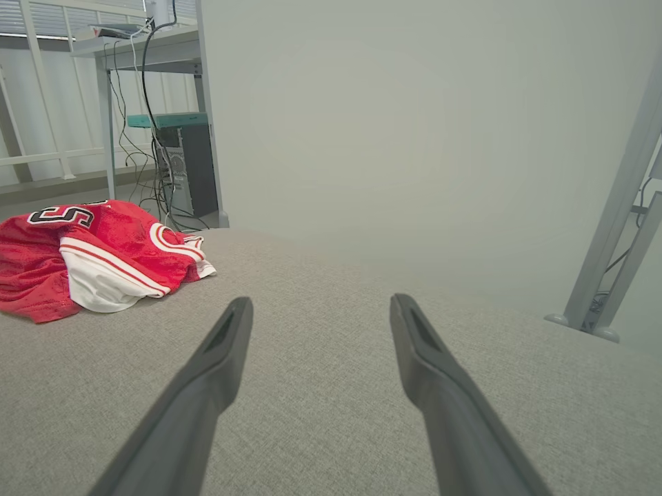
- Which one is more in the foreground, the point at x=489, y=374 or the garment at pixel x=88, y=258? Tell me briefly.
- Pretty sure it's the point at x=489, y=374.
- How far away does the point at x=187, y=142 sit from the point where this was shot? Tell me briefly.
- Close to 154.9 centimeters.
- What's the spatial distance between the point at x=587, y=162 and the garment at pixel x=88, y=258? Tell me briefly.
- Looks like 66.9 centimeters.
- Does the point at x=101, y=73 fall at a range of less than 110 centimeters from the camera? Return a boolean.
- False
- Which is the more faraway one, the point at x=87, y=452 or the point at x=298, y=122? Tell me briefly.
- The point at x=298, y=122 is the farther one.
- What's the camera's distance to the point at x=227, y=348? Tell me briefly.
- 7.9 centimeters or so.
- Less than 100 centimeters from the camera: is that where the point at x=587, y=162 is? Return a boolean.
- True
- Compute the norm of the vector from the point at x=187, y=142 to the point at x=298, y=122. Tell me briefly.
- Somewhere around 96.5 centimeters.
